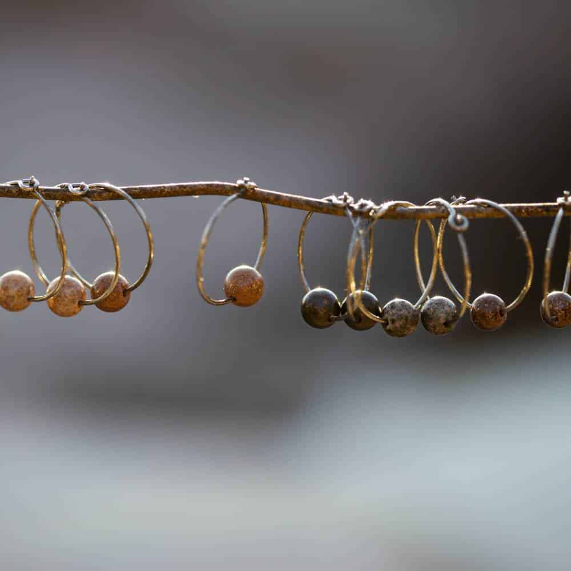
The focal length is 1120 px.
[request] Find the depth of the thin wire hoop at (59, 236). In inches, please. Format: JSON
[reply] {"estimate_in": 6.9}
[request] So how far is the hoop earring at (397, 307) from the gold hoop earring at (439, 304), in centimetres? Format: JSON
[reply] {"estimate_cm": 0.8}
